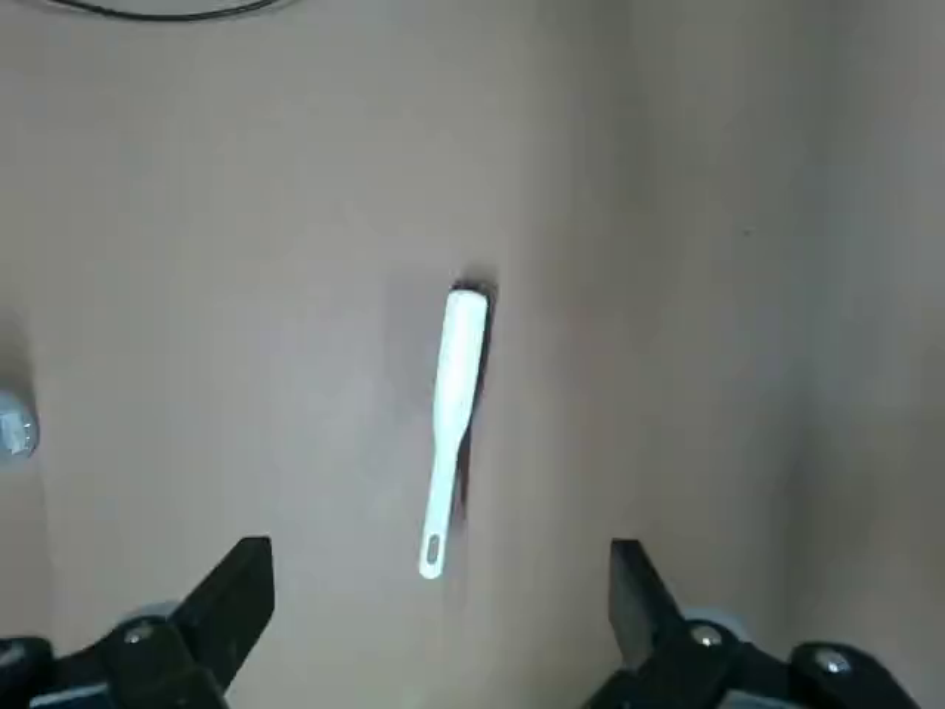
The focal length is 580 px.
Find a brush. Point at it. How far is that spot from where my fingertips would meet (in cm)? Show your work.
Where the fingertips would meet: pixel (444, 548), depth ~ 15.6 cm
Brush: pixel (451, 420), depth ~ 56.5 cm
Ahead = object depth - fingertip depth = 56.5 - 15.6 = 40.9 cm
Right of the fingertips ~ -1.5 cm
Down from the fingertips ~ 0.6 cm
Straight-line distance = sqrt(ahead**2 + right**2 + down**2) = sqrt(40.9**2 + (-1.5)**2 + 0.6**2) = 40.9 cm
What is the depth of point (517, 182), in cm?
58.0
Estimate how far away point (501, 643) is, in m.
0.644
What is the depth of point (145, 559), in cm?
63.6
